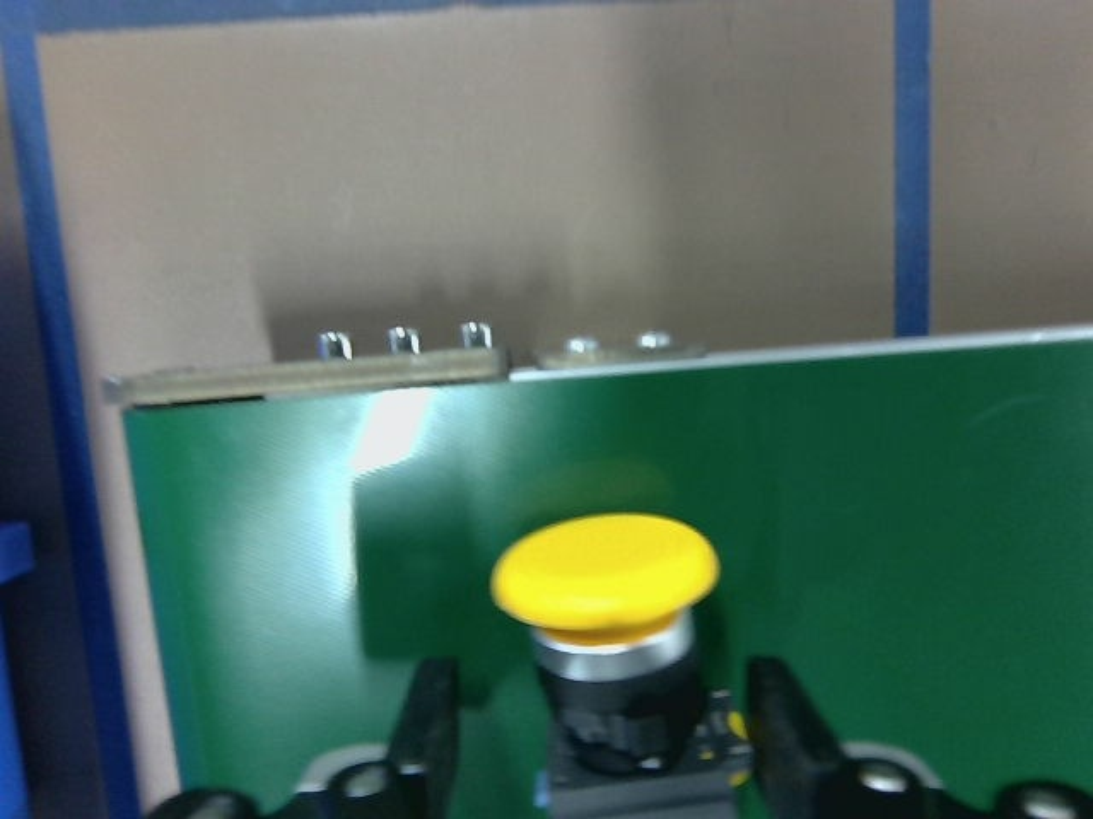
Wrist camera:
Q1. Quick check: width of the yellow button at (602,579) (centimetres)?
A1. 3.9 centimeters

